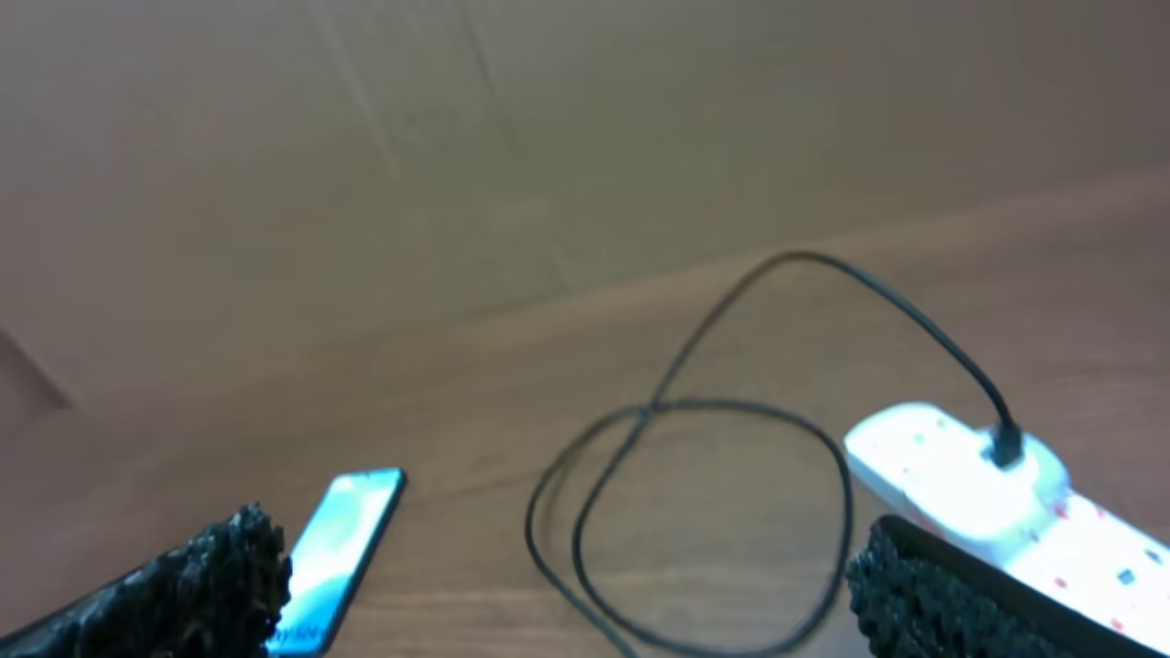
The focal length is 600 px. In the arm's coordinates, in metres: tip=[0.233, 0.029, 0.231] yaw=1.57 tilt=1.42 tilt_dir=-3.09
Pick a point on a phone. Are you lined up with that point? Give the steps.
Phone: pixel (331, 556)
Going straight down, the gripper lands: below the image
Error right in the image ~ -0.276 m
Error up in the image ~ 0.214 m
Image right, in the arm's axes = (cos(yaw), sin(yaw)) = (cos(1.57), sin(1.57)) = (0.001, 1.000)
Image up, in the arm's axes = (-sin(yaw), cos(yaw)) = (-1.000, 0.001)
Move = error right * image right + error up * image up = -0.276 * (0.001, 1.000) + 0.214 * (-1.000, 0.001) = (-0.214, -0.276) m
Goal = tip + move = (0.233, 0.029) + (-0.214, -0.276) = (0.019, -0.247) m
Length of the move = sqrt((-0.214)**2 + (-0.276)**2) = 0.349 m
Lined up (within 0.02 m)? 0.349 >= 0.02, so no
